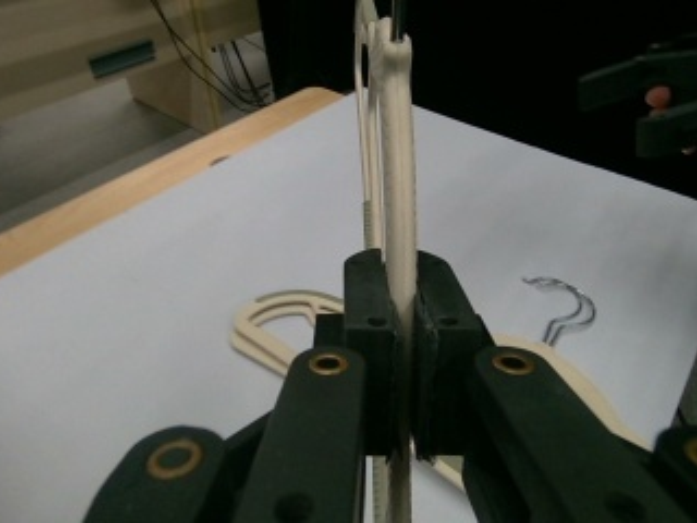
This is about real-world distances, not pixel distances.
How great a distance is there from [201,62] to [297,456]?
1.769 m

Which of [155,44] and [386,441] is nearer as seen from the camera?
[386,441]

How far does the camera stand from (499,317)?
0.386 meters

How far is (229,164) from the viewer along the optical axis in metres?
0.552

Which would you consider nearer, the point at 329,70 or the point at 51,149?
the point at 329,70

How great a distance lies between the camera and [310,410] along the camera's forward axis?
0.201ft

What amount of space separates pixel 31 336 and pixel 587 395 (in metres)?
0.423

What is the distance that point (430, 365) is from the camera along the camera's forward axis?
0.079 meters

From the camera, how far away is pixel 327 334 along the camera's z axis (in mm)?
87

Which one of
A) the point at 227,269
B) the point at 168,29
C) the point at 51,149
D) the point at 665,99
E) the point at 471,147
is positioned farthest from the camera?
the point at 51,149

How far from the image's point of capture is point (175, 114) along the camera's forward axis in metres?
1.887

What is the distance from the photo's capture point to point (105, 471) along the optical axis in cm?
29.4

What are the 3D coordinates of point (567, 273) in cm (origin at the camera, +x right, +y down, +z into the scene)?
(19.5, 1.1, 42.2)

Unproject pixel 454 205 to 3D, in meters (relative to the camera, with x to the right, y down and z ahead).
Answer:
(0.110, -0.058, 0.495)

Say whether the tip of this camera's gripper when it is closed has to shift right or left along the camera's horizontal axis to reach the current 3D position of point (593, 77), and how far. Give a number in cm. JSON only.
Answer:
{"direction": "right", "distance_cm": 16.8}

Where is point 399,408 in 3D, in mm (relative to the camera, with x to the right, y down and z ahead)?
(9, 27, 87)

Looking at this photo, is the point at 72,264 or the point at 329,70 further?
the point at 329,70

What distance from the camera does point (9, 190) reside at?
1541mm

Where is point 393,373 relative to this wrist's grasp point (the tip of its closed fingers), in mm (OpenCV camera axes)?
(0, 12, -33)

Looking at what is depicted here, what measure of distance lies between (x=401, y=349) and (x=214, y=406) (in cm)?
27.4

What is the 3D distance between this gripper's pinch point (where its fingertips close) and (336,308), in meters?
0.275

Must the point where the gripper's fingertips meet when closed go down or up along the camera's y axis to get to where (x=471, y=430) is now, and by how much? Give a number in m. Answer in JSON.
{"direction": "down", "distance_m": 0.020}

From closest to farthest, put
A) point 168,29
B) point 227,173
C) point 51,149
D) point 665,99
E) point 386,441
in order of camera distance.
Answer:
point 386,441 < point 665,99 < point 227,173 < point 168,29 < point 51,149

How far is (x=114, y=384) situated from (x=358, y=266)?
0.308 m

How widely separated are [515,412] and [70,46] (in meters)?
1.597

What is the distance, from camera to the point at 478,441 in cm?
7.5

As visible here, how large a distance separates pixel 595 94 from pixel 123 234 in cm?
42.9
